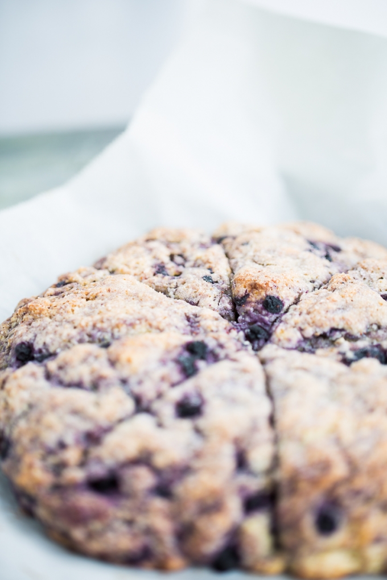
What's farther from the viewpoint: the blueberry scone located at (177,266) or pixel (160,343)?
Looks like the blueberry scone located at (177,266).
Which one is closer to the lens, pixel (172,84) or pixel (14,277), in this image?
It looks like pixel (14,277) is nearer.
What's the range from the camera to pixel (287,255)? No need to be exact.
About 388 millimeters from the camera.
